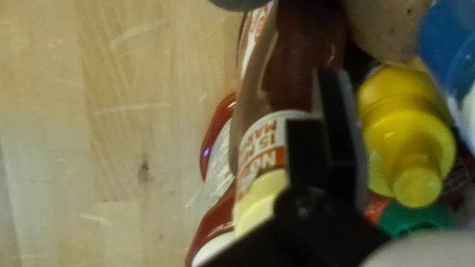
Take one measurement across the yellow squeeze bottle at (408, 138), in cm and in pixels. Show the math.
Real span ~ 6.0 cm
Endpoints: (397, 64), (419, 208)
Apparent span = sqrt((419 - 397)**2 + (208 - 64)**2) = 146 px
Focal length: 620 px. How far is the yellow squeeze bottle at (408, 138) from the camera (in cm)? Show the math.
Distance = focal length * real span / apparent span = 620 * 6.0 / 146 = 25.5 cm
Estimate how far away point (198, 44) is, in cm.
36.7
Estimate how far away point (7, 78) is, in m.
0.374
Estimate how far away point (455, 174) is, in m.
0.282
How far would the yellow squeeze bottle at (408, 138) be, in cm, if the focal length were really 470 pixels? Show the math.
Distance = focal length * real span / apparent span = 470 * 6.0 / 146 = 19.3 cm
